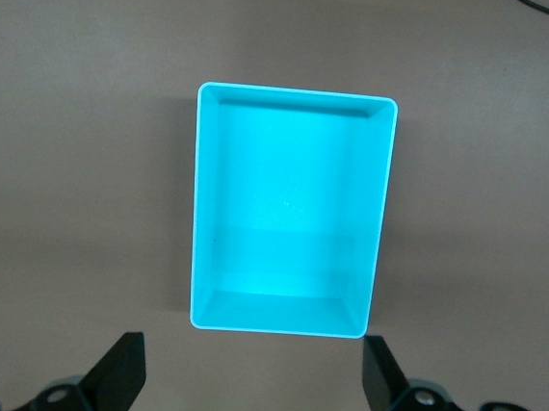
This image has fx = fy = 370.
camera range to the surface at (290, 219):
57 cm.
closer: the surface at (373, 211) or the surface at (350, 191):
The surface at (373, 211).
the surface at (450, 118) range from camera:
55 cm.
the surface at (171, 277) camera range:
60 cm.
